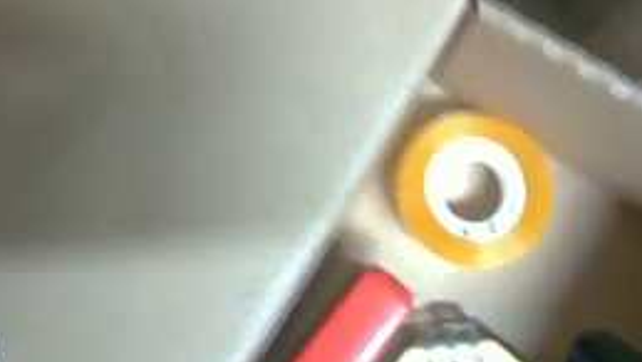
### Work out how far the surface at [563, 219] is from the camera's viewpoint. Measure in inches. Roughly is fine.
about 13 in

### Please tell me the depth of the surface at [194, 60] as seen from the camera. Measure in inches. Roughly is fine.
about 9 in

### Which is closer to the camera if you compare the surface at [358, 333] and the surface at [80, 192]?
the surface at [80, 192]

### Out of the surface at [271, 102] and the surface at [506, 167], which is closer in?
the surface at [271, 102]

